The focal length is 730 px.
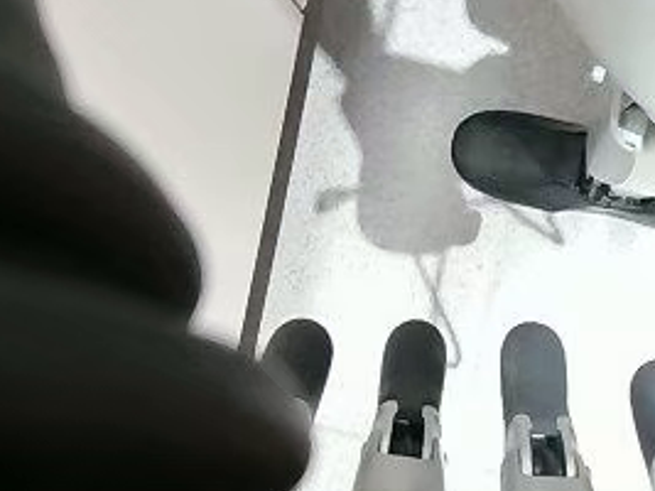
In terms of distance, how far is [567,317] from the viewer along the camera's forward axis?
0.522 m

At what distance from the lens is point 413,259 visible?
55.1cm

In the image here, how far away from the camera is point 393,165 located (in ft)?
1.838

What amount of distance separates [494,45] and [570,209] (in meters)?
0.135

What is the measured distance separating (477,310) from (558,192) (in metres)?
0.103

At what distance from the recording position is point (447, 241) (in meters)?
0.547

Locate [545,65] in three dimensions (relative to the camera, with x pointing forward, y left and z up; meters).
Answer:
(0.548, -0.161, 0.132)

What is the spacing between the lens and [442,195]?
55.1 centimetres

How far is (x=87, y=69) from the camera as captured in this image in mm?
312

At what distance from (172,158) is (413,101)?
23.4cm

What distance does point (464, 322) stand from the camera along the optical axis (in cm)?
53.9

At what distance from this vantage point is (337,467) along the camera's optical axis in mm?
547

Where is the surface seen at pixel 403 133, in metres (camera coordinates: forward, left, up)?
(0.561, -0.058, 0.083)

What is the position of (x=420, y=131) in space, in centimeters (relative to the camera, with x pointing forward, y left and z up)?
(55.9, -7.0, 8.4)

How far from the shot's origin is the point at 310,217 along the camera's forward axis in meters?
0.565
